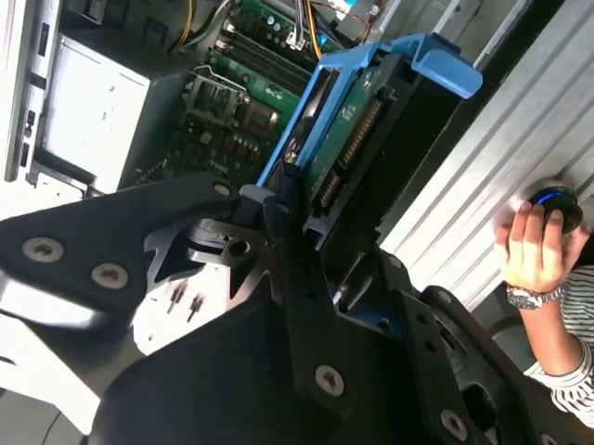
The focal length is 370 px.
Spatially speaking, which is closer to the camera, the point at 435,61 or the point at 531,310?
the point at 435,61

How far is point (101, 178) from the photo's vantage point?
1.199ft

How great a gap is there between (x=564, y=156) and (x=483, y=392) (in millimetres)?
516

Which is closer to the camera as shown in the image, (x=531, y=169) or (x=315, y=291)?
(x=315, y=291)

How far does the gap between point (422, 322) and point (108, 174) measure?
0.354 metres

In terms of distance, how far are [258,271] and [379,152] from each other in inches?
1.98

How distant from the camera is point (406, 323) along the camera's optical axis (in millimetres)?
89

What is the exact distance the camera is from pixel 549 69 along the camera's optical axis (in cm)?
43.8

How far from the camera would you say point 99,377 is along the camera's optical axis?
0.062 m

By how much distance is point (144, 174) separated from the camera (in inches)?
17.53

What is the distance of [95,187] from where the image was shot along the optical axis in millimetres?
371

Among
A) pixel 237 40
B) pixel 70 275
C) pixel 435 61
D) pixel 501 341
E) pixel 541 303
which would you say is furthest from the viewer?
pixel 501 341

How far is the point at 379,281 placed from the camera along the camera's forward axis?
0.377 ft

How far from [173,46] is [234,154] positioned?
14.5cm

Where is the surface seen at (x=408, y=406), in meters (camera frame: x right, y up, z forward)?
(0.022, -0.037, 0.072)

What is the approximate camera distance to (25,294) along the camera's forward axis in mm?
62

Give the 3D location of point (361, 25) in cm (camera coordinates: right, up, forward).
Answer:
(6.7, 19.8, 36.9)

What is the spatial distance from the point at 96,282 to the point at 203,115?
421 millimetres

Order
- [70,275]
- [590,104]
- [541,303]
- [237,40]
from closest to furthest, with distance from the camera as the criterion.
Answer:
1. [70,275]
2. [237,40]
3. [590,104]
4. [541,303]

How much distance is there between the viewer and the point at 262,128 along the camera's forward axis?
473 mm

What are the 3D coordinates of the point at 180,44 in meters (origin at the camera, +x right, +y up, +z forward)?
(-0.131, 0.202, 0.417)

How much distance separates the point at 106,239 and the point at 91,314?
0.057ft

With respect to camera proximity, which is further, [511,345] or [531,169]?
[511,345]
